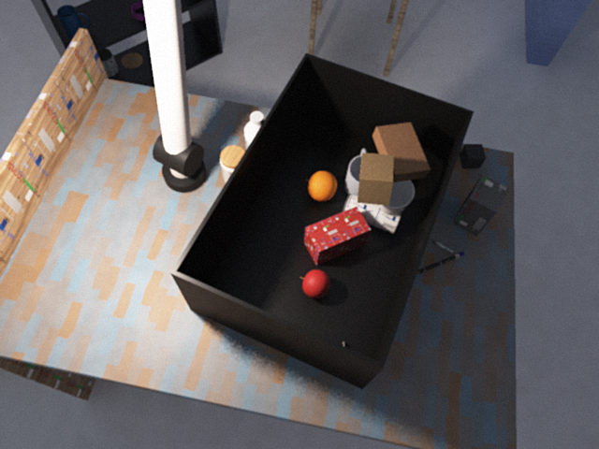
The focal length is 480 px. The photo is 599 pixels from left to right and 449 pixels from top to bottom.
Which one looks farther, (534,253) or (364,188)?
(534,253)

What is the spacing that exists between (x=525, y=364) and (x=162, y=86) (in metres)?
1.568

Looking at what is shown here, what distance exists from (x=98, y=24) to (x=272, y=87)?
795 mm

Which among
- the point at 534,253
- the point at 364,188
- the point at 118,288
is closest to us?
the point at 364,188

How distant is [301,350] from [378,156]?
0.414 meters

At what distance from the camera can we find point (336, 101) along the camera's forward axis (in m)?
1.188

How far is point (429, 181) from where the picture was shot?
1.215 m

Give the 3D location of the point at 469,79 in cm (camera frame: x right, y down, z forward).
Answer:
(84.7, -72.5, 238.7)

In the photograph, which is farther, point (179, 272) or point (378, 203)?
point (378, 203)

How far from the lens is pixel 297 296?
106.1cm

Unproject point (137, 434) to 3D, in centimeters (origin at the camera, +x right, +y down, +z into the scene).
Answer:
(-54.0, 69.8, 159.2)

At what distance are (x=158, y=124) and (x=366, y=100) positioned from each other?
21.62 inches

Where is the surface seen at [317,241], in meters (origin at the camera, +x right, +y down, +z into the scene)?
(0.040, 0.038, 1.040)

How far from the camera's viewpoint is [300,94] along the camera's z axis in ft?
3.855

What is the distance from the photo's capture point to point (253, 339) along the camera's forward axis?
1.017m

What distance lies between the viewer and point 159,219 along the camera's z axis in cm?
114.1

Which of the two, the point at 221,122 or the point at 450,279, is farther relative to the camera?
the point at 221,122

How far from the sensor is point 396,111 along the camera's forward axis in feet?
3.713

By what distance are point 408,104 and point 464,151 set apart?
23.1 cm

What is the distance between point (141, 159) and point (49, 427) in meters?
1.015

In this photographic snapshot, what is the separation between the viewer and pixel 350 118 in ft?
3.995

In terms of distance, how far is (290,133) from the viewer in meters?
1.229

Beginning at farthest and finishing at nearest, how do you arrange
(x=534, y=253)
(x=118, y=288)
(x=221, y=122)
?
(x=534, y=253)
(x=221, y=122)
(x=118, y=288)
